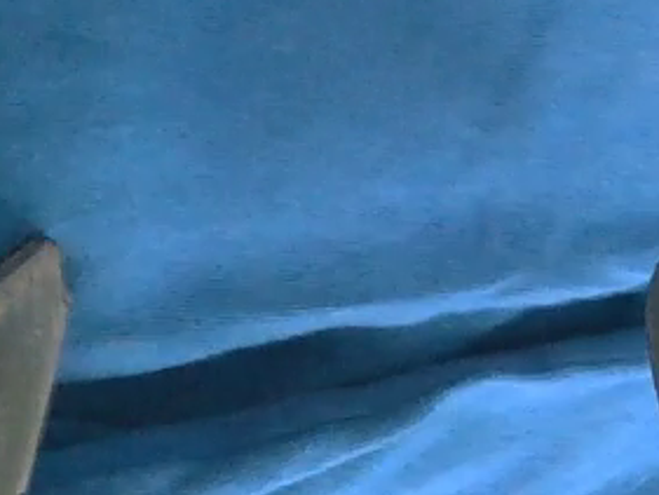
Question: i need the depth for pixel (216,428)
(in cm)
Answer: Around 17.4 cm.

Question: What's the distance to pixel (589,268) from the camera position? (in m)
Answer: Around 0.184 m.

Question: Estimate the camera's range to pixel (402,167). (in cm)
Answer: Around 16.1 cm.

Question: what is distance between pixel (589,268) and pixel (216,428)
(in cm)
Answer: Around 7.2 cm.

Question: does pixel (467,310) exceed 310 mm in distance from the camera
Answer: Nope.

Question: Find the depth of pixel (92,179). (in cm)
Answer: Around 14.4 cm.

